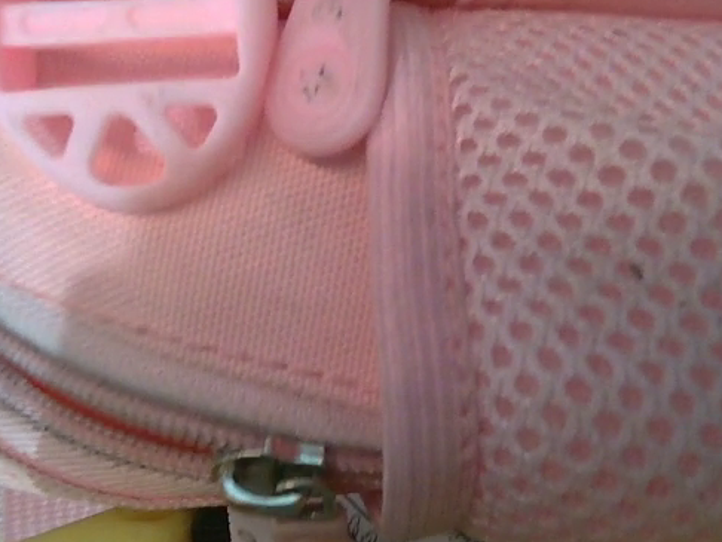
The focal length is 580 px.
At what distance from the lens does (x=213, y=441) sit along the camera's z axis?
0.061 meters

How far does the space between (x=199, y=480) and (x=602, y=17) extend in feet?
0.228

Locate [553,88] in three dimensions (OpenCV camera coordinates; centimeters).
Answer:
(2.1, -2.0, 6.3)

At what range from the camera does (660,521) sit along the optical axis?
0.057 m

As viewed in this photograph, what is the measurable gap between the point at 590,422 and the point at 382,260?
25mm

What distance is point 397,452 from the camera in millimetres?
56

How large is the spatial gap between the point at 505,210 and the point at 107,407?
1.76 inches

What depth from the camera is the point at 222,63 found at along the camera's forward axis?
5.7 centimetres

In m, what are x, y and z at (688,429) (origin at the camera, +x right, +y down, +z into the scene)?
(0.032, 0.015, 0.056)

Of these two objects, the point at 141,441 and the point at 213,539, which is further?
the point at 213,539

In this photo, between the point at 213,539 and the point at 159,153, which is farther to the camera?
the point at 213,539

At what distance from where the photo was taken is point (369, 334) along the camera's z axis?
5.7 centimetres

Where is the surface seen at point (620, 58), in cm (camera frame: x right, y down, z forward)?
(2.9, -2.4, 6.5)

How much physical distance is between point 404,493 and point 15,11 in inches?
2.58

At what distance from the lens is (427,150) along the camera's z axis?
5.6 centimetres

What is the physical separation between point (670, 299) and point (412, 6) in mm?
40

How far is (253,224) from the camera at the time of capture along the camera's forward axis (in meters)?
0.059

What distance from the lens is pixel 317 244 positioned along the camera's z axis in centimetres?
5.9

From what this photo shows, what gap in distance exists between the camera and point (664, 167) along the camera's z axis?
6.0cm

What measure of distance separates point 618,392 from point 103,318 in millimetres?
52

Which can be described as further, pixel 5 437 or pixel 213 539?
pixel 213 539
